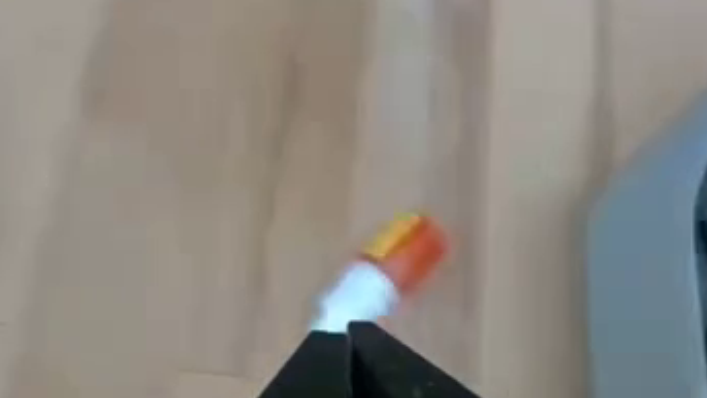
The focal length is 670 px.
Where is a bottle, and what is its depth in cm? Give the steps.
Pixel: (405, 250)
Edges: (357, 260), (398, 301)
Apparent span = √((398 - 357)² + (301 - 260)²) = 58 px
Physical span ≈ 1.9 cm
Distance = focal length · physical span / apparent span = 670 · 1.9 / 58 = 21.9 cm
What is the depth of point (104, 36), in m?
0.233
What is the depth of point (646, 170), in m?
0.192
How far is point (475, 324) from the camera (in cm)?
21.6
